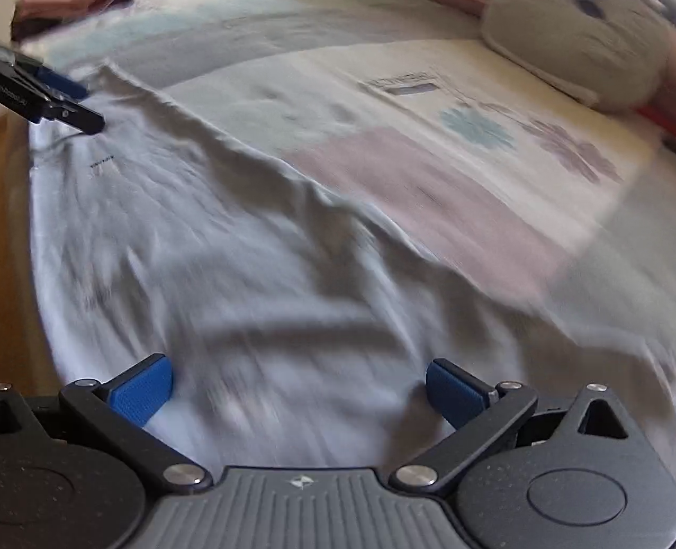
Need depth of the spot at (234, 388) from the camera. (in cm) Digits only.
13.9
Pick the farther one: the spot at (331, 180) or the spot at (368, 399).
spot at (331, 180)
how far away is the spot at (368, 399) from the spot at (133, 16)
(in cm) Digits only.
80.6
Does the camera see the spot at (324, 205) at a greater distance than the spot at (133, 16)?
No.
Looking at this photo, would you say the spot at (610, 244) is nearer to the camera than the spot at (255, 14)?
Yes.
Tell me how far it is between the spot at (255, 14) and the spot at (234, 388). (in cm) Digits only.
61.6
